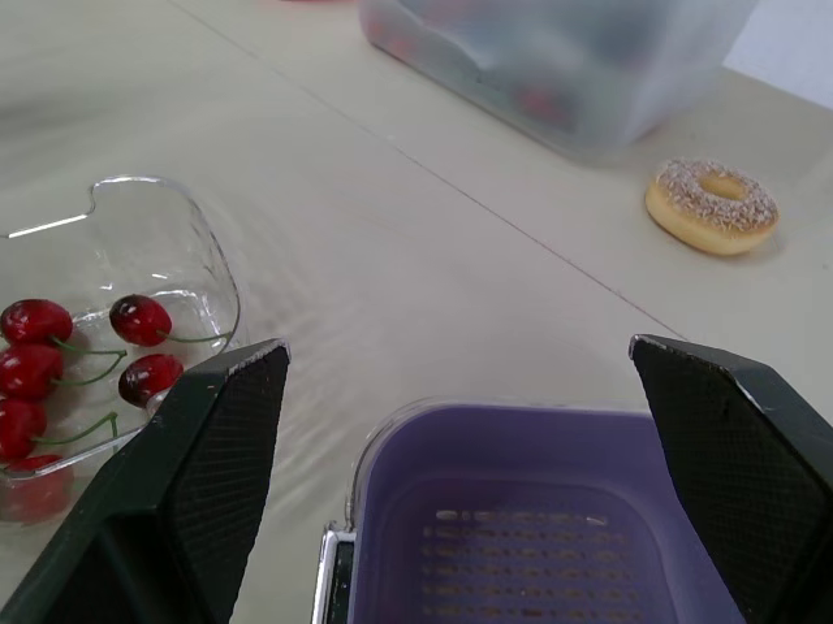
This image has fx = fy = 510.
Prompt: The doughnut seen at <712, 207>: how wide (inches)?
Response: It measures about 3.6 in.

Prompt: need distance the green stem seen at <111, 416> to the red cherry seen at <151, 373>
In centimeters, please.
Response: My estimate is 3.5 cm.

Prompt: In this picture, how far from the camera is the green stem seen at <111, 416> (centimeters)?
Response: Roughly 26.6 cm from the viewpoint.

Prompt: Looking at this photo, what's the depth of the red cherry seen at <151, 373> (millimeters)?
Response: It's about 259 mm away.

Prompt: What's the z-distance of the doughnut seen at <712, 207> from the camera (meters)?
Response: I'd say 0.358 m.

